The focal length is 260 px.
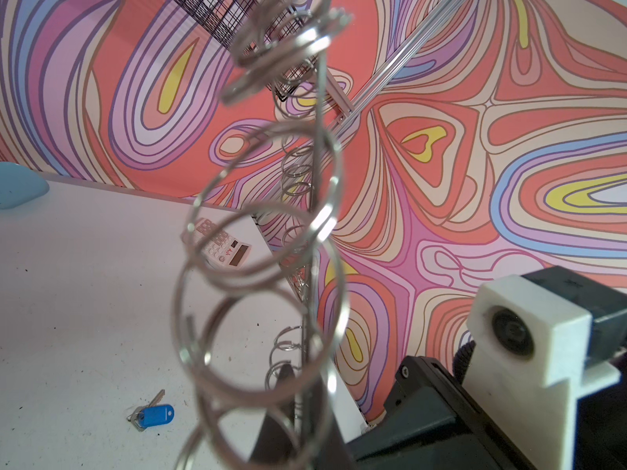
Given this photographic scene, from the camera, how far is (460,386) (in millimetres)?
163

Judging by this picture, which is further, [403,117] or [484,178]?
[403,117]

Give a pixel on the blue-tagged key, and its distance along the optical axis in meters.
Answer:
(154, 414), 0.342 meters

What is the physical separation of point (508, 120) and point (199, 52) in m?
0.686

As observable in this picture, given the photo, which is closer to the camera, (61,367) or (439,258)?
(61,367)

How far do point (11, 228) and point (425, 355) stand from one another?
846 millimetres

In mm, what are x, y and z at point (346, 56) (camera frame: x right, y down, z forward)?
(81, -420, 664)

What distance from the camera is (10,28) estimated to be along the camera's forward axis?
0.312 m

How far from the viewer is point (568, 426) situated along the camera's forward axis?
11.2 cm

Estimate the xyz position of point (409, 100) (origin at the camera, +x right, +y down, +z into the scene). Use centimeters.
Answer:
(26.4, -35.1, 74.5)

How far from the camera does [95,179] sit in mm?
517

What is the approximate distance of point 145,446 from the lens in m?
0.322

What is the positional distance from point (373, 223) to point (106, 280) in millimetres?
632

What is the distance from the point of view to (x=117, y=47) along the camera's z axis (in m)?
0.391

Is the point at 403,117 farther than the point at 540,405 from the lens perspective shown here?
Yes

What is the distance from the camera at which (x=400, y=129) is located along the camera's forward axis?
29.59 inches

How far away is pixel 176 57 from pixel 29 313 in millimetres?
430

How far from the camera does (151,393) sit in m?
0.360
